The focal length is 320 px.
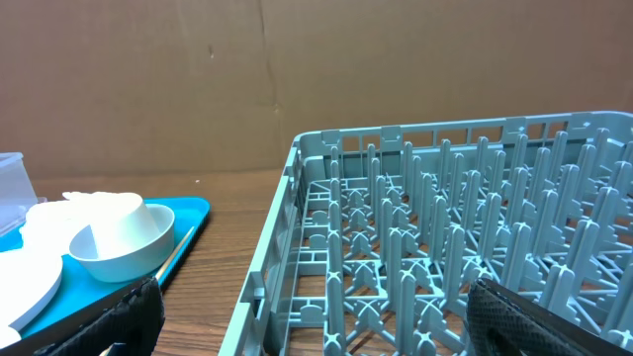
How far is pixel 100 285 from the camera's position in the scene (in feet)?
1.235

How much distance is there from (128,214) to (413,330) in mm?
322

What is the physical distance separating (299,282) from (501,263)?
216 mm

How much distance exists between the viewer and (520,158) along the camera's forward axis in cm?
46.6

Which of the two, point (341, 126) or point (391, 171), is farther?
point (341, 126)

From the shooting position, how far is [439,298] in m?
0.299

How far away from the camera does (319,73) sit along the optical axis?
1.858 feet

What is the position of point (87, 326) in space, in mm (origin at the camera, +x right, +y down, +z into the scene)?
(-47, 31, 65)

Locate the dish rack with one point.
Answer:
(445, 248)

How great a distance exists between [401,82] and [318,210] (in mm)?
271

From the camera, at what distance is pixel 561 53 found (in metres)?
0.511

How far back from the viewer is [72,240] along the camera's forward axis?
0.381 metres

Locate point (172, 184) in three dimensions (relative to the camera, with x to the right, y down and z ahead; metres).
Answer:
(-0.281, 0.015, 0.638)

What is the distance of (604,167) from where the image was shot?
1.471 ft

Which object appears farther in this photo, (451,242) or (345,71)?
(345,71)

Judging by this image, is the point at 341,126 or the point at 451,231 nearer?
the point at 451,231

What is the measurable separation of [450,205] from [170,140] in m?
0.539

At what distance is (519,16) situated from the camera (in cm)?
49.6
